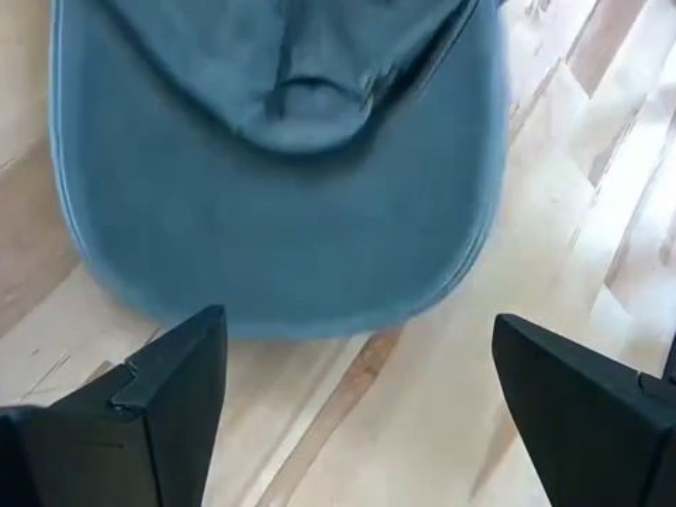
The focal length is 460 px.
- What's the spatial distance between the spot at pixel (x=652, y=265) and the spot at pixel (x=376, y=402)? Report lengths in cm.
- They're about 28.5 centimetres apart.
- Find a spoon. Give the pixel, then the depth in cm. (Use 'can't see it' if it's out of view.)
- can't see it
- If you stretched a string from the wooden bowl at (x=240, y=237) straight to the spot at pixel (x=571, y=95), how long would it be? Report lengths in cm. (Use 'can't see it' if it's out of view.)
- can't see it
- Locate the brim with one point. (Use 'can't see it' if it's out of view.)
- (x=278, y=211)
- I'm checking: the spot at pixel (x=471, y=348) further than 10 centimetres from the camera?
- Yes
